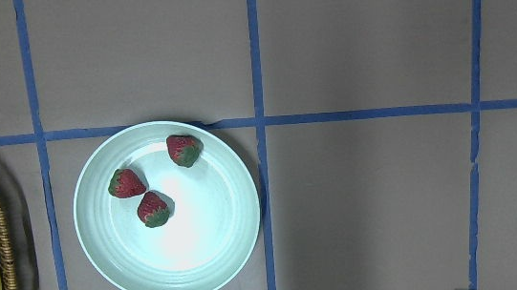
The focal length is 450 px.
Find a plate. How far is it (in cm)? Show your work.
Location: (190, 256)
Edge pixels: (74, 210), (259, 210)
Apparent span = 259 − 74 = 185 px
Real span ≈ 19.5 cm
Depth = focal length × real span ÷ apparent span = 450 × 19.5 ÷ 185 = 47.4 cm
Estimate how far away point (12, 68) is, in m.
0.464
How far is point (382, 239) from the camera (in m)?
0.512
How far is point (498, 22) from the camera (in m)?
0.476
